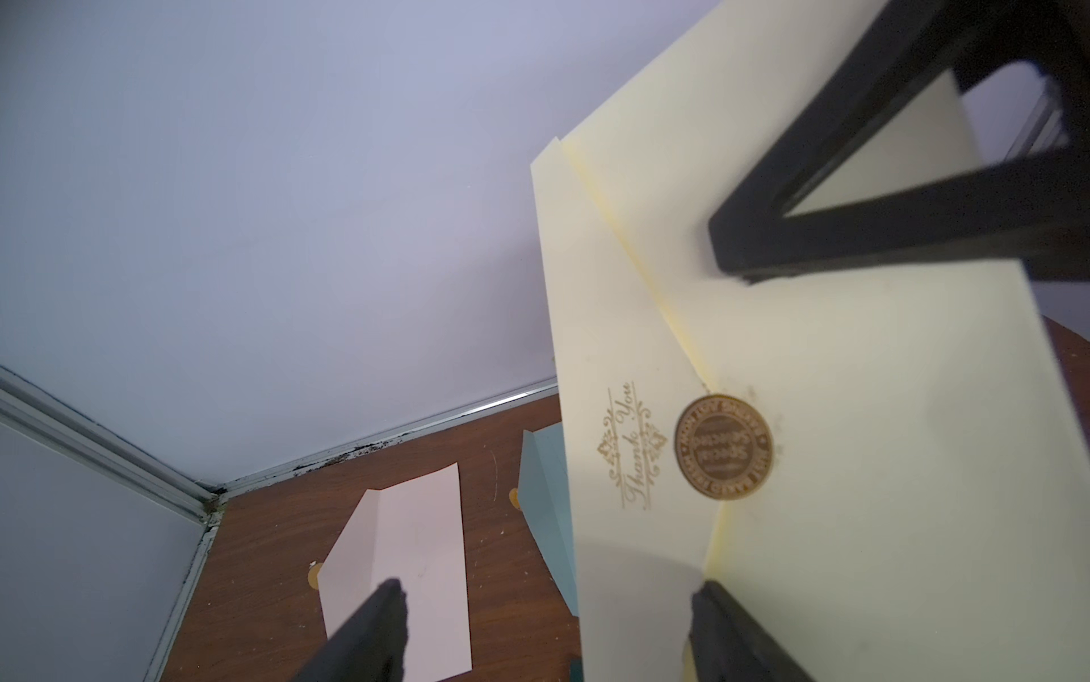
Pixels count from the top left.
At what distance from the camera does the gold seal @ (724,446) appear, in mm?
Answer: Roughly 93 millimetres.
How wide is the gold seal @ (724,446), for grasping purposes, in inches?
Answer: Somewhere near 0.9 inches.
